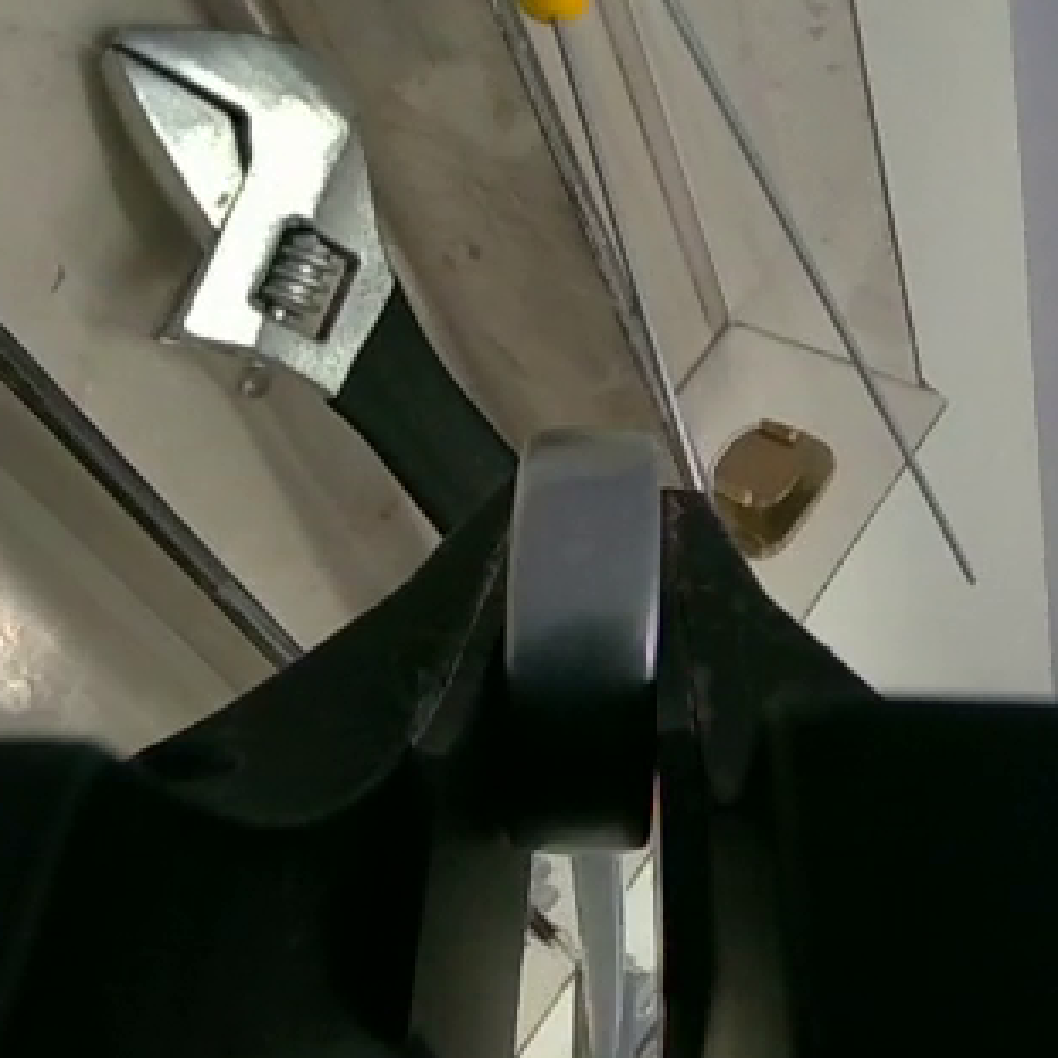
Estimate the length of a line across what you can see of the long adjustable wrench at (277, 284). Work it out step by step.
Physical size ~ 3.8 cm
Edge pixels: (167, 336), (380, 238)
Size in pixels = sqrt((380 - 167)**2 + (336 - 238)**2) = 234 px
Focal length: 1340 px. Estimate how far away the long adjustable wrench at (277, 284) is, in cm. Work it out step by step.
Depth = focal length * physical size / size in pixels = 1340 * 3.8 / 234 = 21.8 cm
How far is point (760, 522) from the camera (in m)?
0.323
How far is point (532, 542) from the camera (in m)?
0.106
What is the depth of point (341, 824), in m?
0.057
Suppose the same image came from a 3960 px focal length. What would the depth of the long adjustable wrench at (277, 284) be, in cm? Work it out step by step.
Depth = focal length * physical size / size in pixels = 3960 * 3.8 / 234 = 64.3 cm
